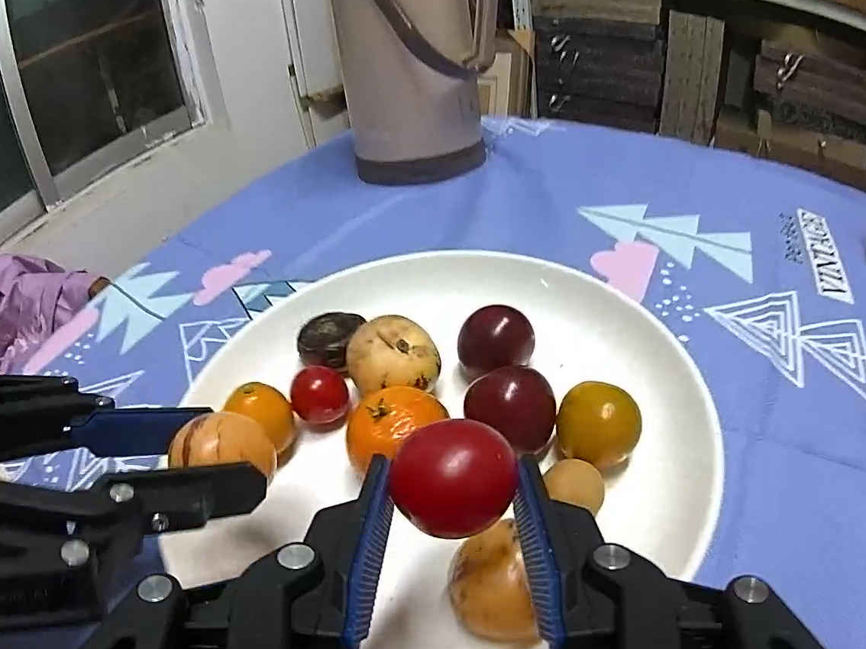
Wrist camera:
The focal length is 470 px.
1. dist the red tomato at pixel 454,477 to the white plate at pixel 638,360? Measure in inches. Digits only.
6
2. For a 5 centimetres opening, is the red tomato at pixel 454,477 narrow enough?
Yes
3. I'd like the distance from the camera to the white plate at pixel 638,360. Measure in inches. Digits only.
9
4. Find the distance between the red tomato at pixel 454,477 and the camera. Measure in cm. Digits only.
10
